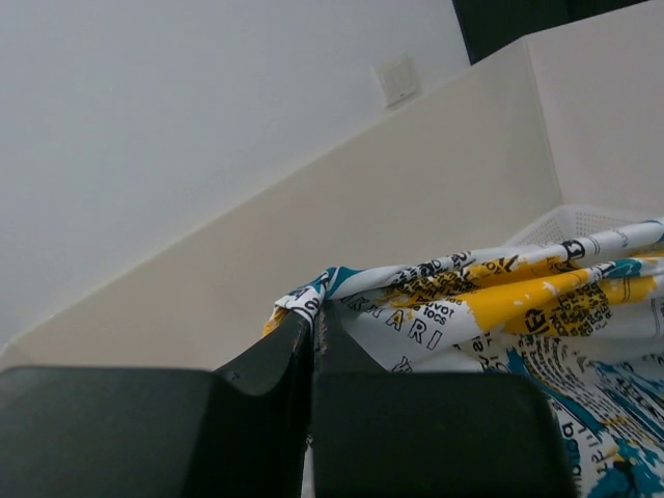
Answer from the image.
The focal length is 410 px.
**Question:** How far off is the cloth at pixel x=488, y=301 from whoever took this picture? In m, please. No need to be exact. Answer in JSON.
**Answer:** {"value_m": 0.14}

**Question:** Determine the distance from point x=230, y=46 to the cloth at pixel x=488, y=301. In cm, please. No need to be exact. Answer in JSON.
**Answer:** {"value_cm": 78}

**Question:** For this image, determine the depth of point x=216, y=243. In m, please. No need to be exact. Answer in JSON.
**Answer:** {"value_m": 0.74}

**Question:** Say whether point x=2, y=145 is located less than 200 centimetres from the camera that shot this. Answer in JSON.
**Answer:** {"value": true}

